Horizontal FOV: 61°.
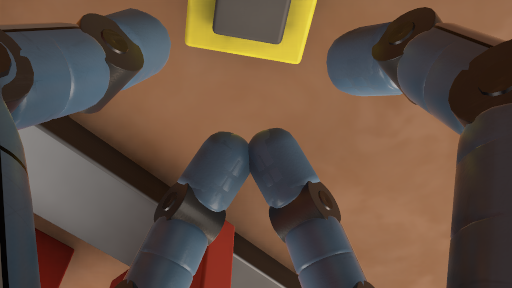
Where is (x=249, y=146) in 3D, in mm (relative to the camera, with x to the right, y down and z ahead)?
(-2, 1, 137)

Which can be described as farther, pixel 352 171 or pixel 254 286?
pixel 254 286

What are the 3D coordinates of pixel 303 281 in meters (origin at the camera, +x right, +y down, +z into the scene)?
(0.013, 0.039, 0.121)

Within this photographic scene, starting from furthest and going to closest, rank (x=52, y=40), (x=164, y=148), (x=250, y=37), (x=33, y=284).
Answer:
1. (x=164, y=148)
2. (x=250, y=37)
3. (x=52, y=40)
4. (x=33, y=284)

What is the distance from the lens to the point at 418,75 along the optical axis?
0.09m

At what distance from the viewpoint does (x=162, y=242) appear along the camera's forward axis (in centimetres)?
12.2

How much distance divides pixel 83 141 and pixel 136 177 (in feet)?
0.12

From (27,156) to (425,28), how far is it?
0.684 feet

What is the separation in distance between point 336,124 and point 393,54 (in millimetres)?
143

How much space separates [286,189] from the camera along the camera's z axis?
129 millimetres

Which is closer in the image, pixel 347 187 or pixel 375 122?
pixel 375 122

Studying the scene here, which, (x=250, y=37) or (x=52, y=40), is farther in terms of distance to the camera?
(x=250, y=37)

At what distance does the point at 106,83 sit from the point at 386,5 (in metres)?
0.15

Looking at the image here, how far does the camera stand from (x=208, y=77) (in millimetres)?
220

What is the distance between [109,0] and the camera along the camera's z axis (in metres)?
0.20

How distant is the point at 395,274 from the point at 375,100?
0.15 metres

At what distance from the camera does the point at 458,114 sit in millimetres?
69

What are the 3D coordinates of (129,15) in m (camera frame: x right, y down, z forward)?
(-0.031, -0.032, 0.107)

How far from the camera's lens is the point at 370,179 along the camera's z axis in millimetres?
261

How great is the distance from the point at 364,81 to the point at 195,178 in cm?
5.7

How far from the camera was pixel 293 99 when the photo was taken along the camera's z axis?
8.95 inches

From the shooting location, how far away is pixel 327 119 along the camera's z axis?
9.24 inches

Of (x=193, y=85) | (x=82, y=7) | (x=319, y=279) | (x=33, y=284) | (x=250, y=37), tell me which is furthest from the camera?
(x=193, y=85)
